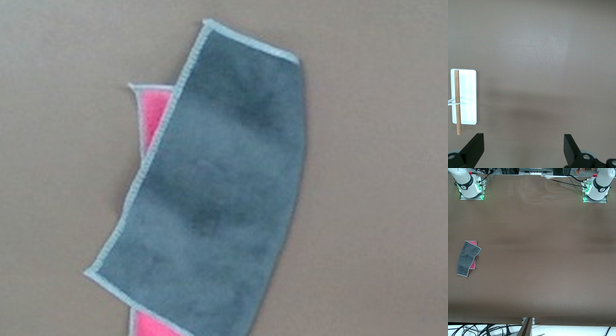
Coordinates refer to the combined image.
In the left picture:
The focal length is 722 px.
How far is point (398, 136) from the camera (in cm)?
56.4
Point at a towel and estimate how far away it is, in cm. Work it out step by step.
Pixel: (207, 199)
Edges: (160, 320), (286, 53)
Apparent span = sqrt((286 - 160)**2 + (320 - 53)**2) = 295 px
Real span ~ 23.4 cm
Distance from the camera = focal length * real span / apparent span = 722 * 23.4 / 295 = 57.3 cm
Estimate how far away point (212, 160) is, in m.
0.558
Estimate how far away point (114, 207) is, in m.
0.570
